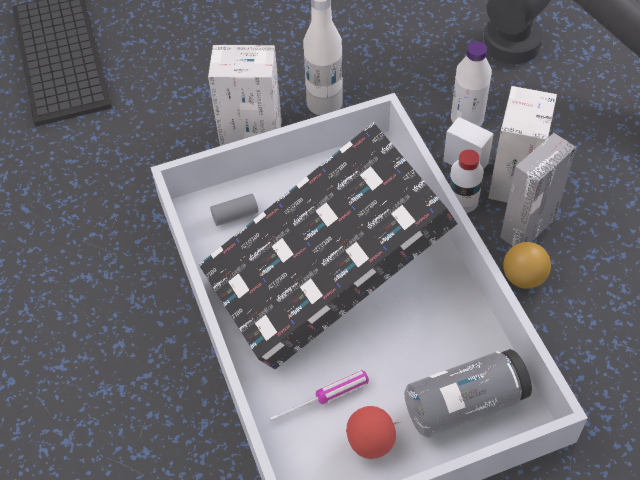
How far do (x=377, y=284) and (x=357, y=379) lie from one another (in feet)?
0.429

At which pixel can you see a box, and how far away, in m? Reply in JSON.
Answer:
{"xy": [325, 246], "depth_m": 1.311}

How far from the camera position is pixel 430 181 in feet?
4.792

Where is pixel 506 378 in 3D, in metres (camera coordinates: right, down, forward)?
(0.239, 0.178, 1.241)

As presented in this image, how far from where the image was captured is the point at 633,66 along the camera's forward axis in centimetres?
165.3

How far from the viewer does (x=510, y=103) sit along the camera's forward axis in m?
1.398

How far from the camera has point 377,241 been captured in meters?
1.284

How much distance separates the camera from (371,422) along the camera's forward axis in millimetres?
1215

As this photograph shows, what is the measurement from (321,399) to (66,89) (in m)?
0.728

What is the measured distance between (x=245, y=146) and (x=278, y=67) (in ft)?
0.831

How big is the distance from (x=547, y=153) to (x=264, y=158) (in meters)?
0.443

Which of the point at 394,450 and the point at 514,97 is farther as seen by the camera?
the point at 514,97

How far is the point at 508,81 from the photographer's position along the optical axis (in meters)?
1.642

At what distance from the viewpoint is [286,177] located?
1531mm

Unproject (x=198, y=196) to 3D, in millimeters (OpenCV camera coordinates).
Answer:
(-190, -68, 1514)

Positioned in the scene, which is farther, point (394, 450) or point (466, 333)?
point (466, 333)

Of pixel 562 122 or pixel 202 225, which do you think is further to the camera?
pixel 562 122

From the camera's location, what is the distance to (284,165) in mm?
1546
